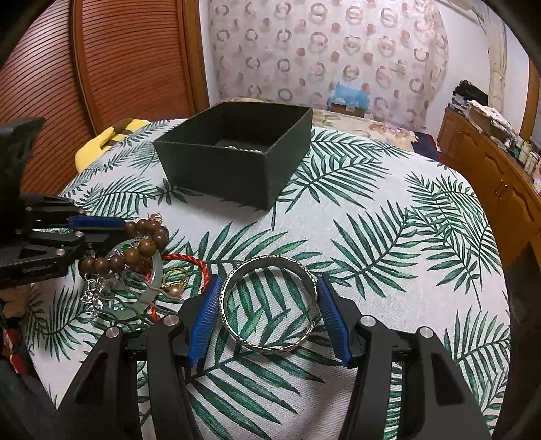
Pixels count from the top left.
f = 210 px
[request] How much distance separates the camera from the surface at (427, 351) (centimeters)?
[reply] 5.0
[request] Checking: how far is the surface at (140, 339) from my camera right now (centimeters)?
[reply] 6.5
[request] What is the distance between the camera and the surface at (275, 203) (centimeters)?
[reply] 18.7
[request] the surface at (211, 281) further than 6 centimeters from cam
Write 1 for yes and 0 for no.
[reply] 1
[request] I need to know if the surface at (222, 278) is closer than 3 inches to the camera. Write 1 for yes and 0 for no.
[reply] 0
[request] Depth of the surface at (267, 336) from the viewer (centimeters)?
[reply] 11.3
